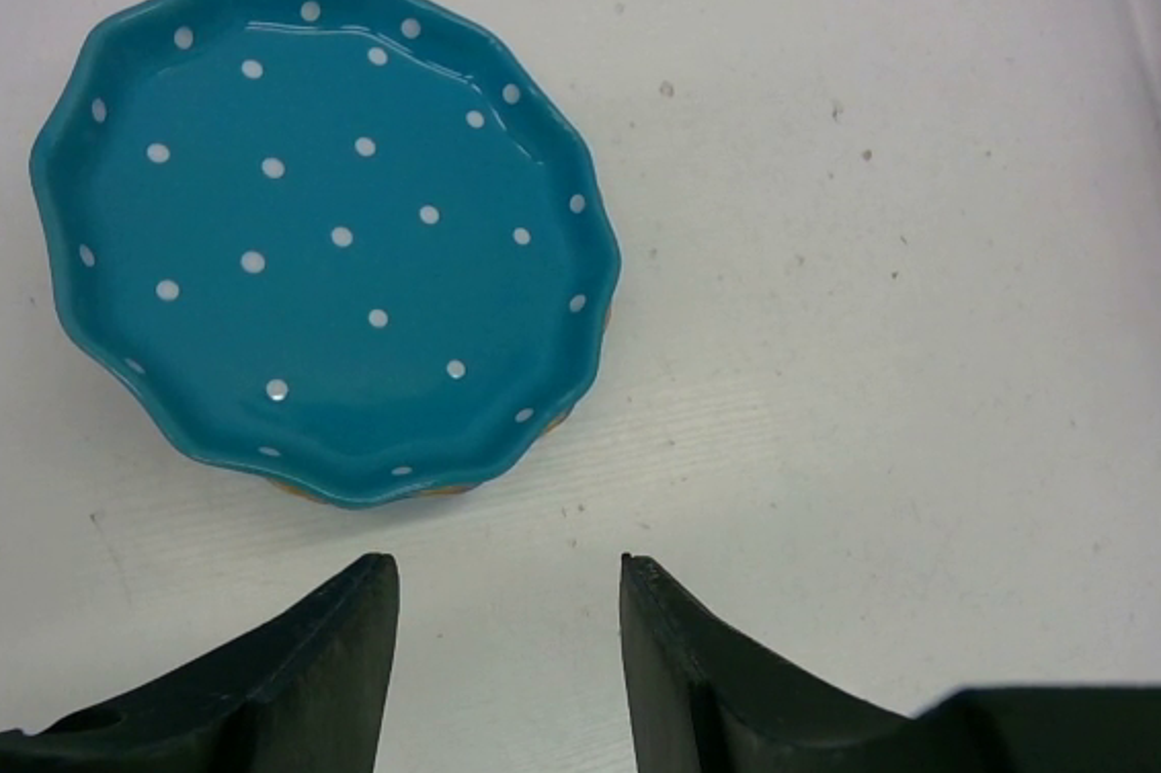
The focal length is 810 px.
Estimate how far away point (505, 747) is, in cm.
33.8
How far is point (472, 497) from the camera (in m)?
0.346
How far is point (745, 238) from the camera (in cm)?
38.2
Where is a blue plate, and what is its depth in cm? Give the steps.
Position in the image: (333, 247)
Edges: (48, 243), (616, 243)
Span in the image = 616 - 48 = 568 px
Real span ≈ 19.1 cm
Depth = focal length · real span / span in the image = 810 · 19.1 / 568 = 27.2 cm
